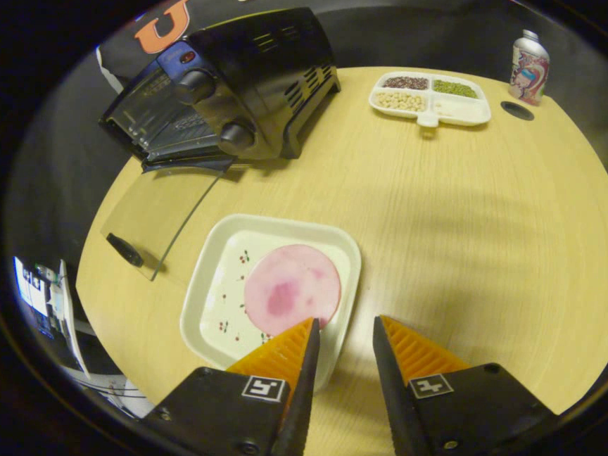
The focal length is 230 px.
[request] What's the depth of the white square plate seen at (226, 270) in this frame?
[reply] 7.8 inches.
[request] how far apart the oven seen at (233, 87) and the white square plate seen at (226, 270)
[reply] 7.0 inches.
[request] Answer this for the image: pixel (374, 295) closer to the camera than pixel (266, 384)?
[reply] No.
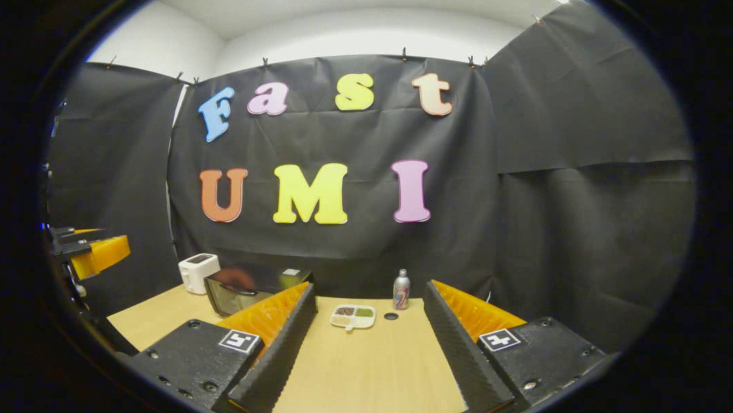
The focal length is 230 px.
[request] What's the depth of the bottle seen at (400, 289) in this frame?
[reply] 29.9 inches.
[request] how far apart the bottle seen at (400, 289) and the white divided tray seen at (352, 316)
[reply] 8.4 inches.
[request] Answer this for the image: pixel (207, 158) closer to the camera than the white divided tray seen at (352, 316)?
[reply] No.
